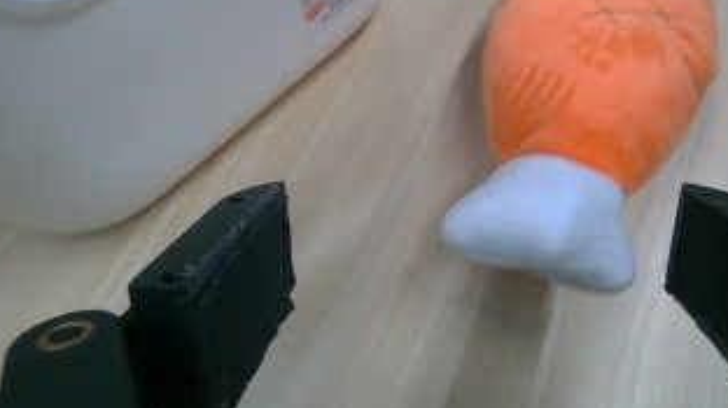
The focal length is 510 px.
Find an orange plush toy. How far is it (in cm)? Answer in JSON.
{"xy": [603, 33], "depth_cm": 15.1}
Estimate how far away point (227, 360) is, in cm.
7.1
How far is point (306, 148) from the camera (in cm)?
19.3
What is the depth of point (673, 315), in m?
0.165
